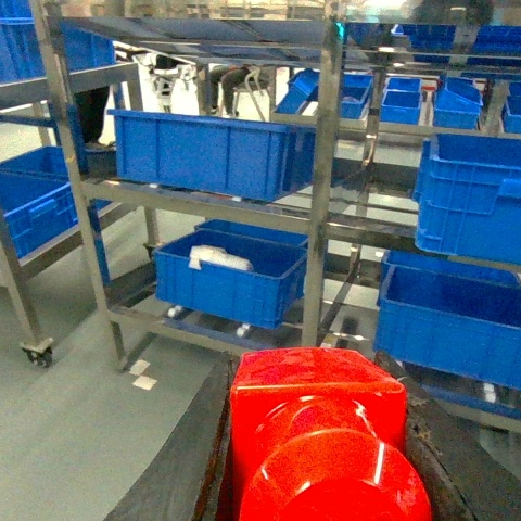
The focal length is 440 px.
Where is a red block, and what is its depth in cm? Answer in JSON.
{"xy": [321, 434], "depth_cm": 6.9}
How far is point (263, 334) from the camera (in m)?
1.371
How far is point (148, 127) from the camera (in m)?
1.076
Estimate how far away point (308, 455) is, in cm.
6.6
